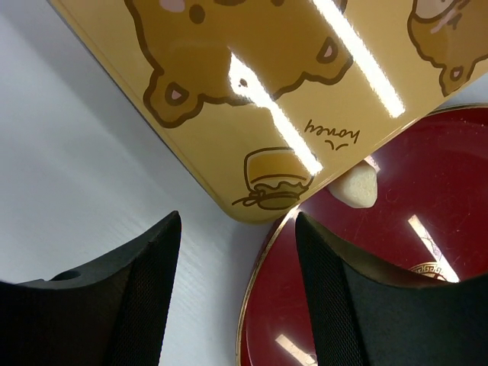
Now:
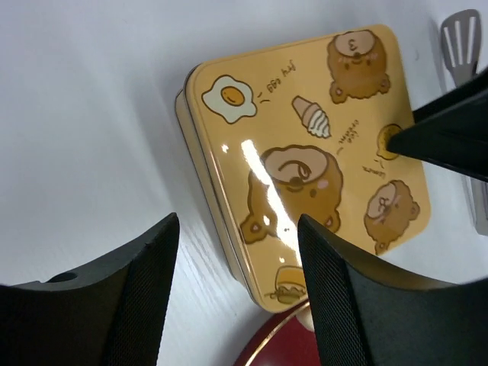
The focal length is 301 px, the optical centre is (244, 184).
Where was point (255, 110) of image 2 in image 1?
out of view
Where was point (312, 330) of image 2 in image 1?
[357, 208]
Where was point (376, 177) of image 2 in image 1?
out of view
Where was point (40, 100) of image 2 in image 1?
out of view
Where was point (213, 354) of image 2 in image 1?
[218, 260]
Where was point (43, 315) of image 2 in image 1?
on the gripper
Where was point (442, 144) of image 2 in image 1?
out of view
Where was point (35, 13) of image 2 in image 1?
out of view
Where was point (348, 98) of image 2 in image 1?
out of view
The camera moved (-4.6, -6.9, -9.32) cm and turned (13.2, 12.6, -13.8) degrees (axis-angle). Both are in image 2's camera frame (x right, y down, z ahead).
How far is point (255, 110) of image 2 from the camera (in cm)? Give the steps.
In image 1: out of view, so can't triangulate
Depth by eye ≈ 19.6 cm
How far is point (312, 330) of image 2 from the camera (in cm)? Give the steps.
In image 1: (357, 208)
Lens distortion: small
Corrected for the turn = (357, 208) rotated by (-13.2, -12.6, 13.8) degrees = (273, 296)
Shift in x = 273 - 312 = -39 px
Pixels from centre = 273 - 244 = 29 px
Depth = (focal length * move right - pixels from centre * move ahead) / shift = (301 * (-4.6) - 29 * (-9.32)) / (-39) = (-1384.6 - (-270.28)) / (-39) = -1114.32 / (-39) = 28.6 cm
